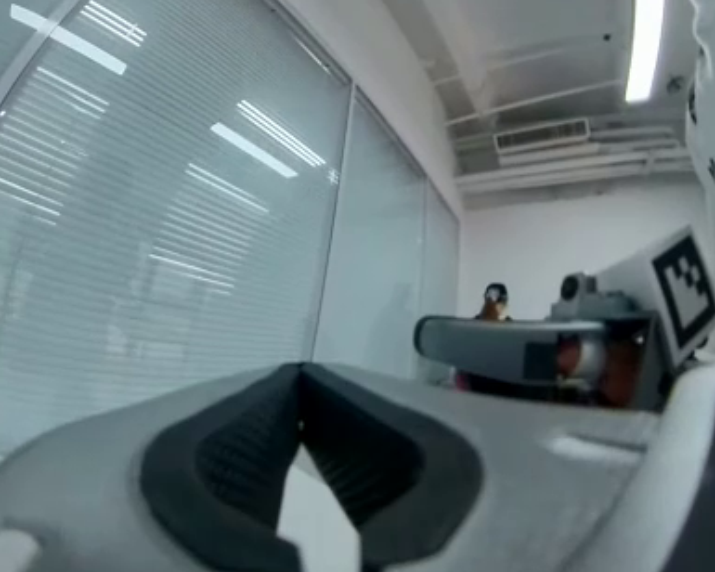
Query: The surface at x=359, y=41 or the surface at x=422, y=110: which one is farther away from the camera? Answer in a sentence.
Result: The surface at x=422, y=110 is further away.
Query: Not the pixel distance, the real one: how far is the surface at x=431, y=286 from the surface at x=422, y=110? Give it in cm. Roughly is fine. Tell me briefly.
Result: ~185 cm
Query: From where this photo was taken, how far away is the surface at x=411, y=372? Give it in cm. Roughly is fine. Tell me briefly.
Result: Roughly 258 cm from the viewpoint.
